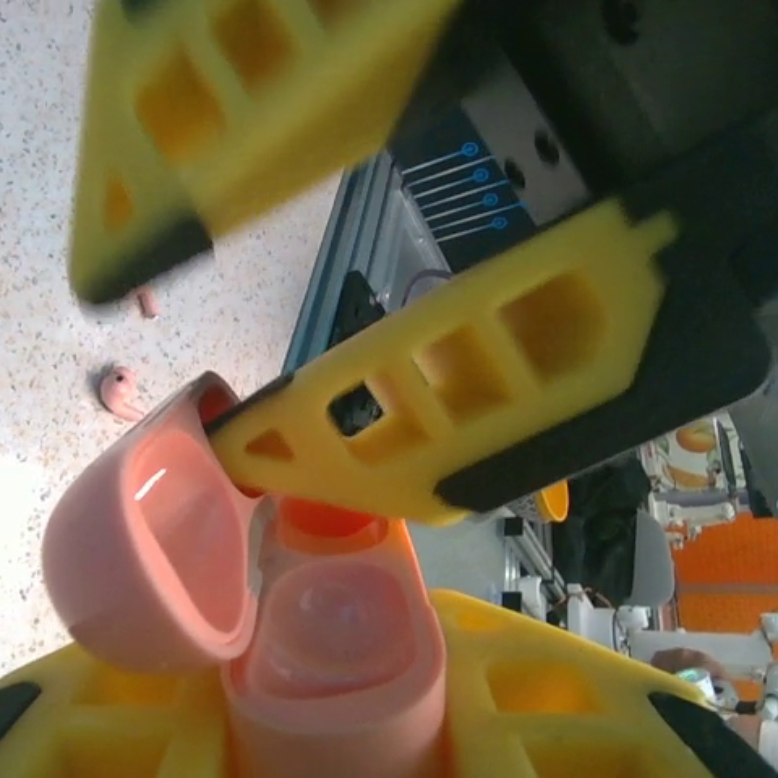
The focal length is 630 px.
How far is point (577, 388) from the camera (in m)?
0.07
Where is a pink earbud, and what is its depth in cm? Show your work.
Location: (119, 381)
Edges: (113, 369), (124, 418)
Span in pixels = sqrt((124 - 113)^2 + (418 - 369)^2) = 50 px
Actual span ≈ 2.7 cm
Distance from the camera = focal length * actual span / span in pixels = 630 * 2.7 / 50 = 34.0 cm
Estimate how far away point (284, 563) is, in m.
0.07
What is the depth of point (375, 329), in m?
0.07
